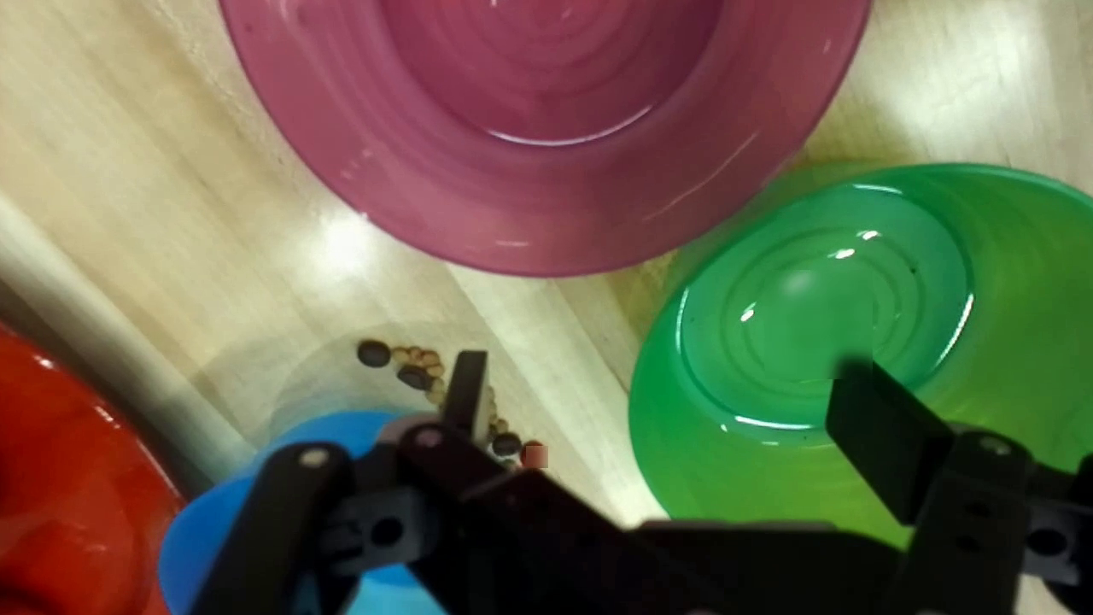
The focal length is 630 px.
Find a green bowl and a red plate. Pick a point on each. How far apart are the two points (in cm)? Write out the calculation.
Green bowl: at (916, 266), depth ≈ 17.8 cm
Red plate: at (544, 133), depth ≈ 16.7 cm
Offset across the image ≈ 11.1 cm
Depth offset = 17.8 − 16.7 = 1.1 cm
Distance = √(offset across the image² + depth offset²) = √(11.1² + 1.1²) = 11.2 cm
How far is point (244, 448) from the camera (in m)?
0.225
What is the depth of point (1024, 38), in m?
0.152
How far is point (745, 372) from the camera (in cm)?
19.8
